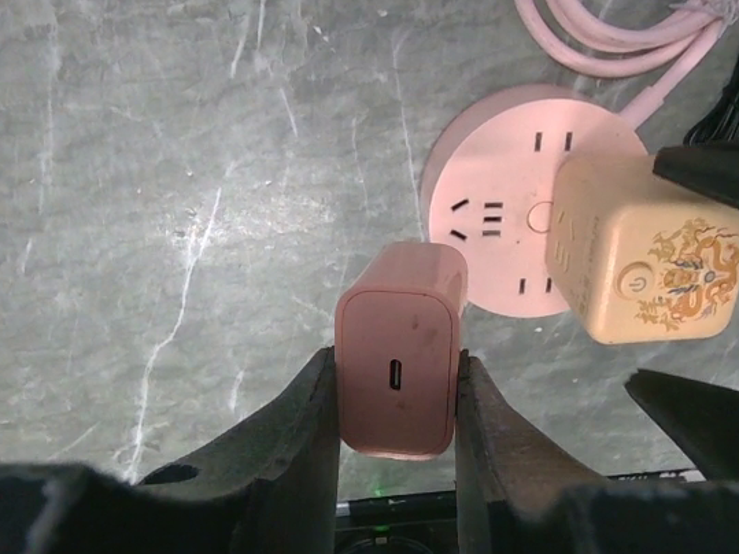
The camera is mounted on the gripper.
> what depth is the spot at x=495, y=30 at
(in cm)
approx. 24.2 centimeters
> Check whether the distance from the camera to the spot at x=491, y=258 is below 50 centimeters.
yes
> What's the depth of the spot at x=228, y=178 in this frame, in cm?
approx. 26.9 centimeters
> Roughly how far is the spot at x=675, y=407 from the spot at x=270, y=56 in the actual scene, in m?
approx. 0.211 meters
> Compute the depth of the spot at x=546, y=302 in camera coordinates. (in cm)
approx. 26.9 centimeters
